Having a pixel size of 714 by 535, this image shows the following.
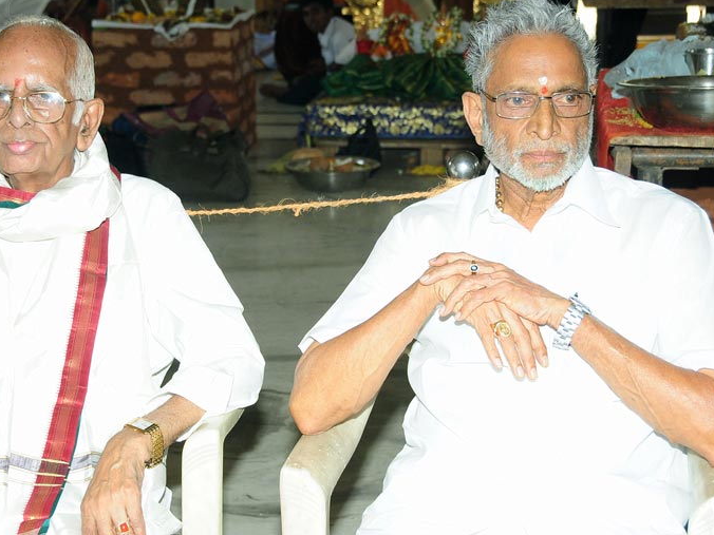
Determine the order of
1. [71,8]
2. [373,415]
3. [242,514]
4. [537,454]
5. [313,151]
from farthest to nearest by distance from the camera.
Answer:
[71,8]
[313,151]
[373,415]
[242,514]
[537,454]

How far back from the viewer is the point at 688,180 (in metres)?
4.59

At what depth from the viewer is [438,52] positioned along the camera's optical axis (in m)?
8.73

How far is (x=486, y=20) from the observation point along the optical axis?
91.0 inches

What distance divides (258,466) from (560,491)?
1765 mm

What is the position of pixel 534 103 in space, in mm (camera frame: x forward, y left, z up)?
(2253, -368, 339)

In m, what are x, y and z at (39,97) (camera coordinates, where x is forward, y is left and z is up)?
(2.25, 0.67, 0.36)

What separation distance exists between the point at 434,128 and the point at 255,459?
488 cm

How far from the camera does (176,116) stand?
7774 millimetres

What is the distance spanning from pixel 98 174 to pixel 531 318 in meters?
0.96

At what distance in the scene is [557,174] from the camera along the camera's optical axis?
2.24 meters

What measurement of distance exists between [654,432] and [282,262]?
13.5 feet

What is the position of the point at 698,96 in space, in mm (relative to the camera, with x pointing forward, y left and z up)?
(3418, -1065, 534)

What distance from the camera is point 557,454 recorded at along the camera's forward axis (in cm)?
210

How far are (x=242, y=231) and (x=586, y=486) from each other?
4.91 metres

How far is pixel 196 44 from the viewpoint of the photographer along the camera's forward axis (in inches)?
336

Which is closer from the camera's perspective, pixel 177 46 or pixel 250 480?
pixel 250 480

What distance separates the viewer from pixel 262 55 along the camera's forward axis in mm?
13375

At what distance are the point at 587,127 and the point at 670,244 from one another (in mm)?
308

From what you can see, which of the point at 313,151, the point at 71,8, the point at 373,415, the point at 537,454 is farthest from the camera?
the point at 71,8

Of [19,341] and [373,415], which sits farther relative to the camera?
[373,415]

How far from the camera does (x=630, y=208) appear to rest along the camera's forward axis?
2218 mm

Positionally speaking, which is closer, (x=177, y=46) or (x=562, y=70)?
(x=562, y=70)
